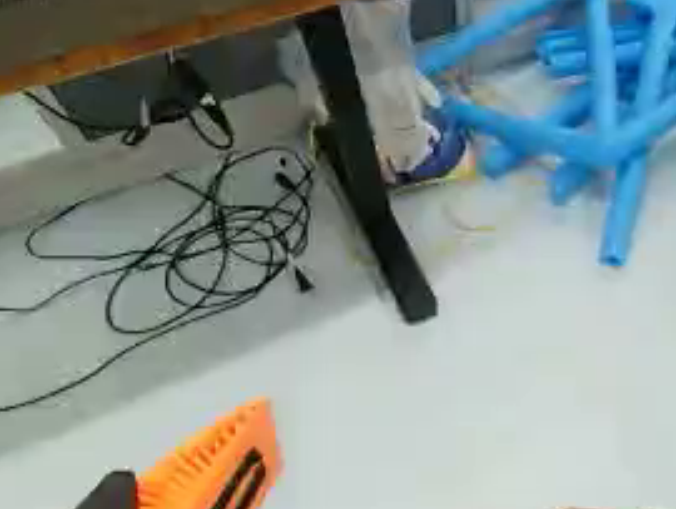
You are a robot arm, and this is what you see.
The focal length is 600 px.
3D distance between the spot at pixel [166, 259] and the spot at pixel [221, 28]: 0.790 m.
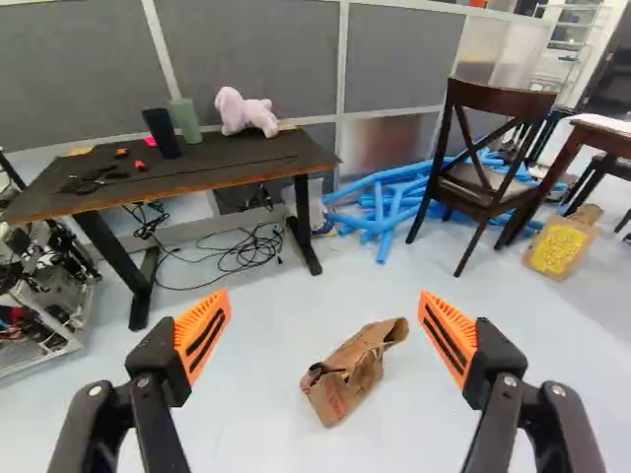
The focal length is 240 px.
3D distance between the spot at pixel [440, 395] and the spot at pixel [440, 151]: 1.100 m.
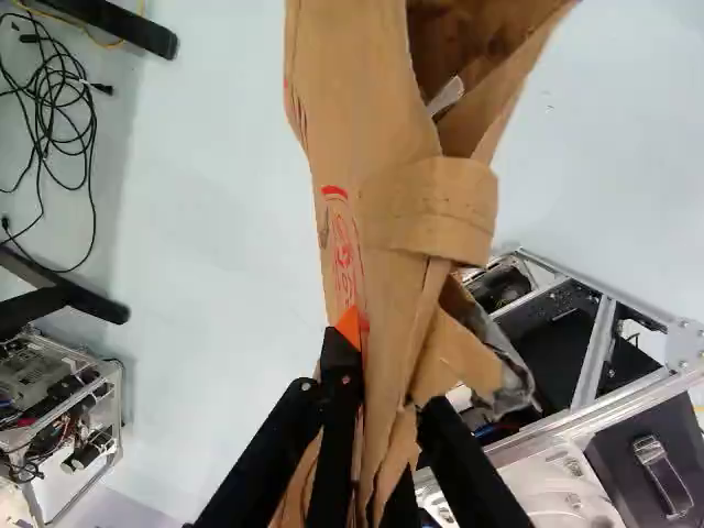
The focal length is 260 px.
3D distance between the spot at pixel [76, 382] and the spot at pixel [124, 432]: 0.469 m.
